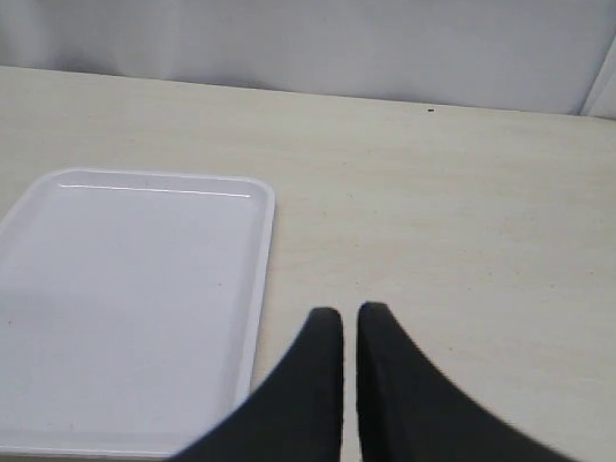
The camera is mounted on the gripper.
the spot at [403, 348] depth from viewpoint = 9.4 cm
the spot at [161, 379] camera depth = 33.6 cm
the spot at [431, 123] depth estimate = 62.7 cm
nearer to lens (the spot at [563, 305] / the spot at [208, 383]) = The spot at [208, 383]
